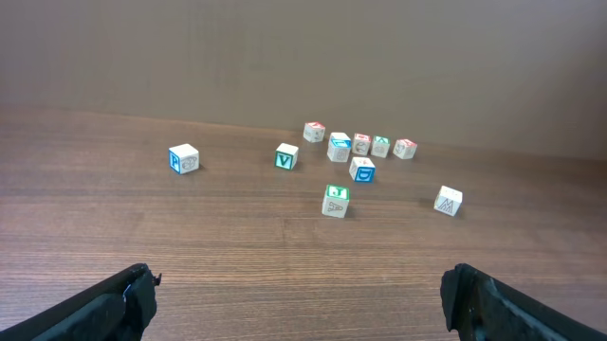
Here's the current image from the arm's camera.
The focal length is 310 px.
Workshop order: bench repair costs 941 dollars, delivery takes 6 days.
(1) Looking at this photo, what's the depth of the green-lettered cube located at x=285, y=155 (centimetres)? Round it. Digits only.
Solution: 48
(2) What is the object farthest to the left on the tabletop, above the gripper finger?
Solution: A white cube with blue markings
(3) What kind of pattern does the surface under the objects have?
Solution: It has a brown wood-grain pattern with streaks running across it.
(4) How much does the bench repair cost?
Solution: 941 dollars
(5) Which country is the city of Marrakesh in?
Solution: Morocco
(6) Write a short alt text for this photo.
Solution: Small lettered cubes are scattered across a brown wooden surface, with dark gripper fingers at the bottom corners.
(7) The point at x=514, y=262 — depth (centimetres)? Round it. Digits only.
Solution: 39
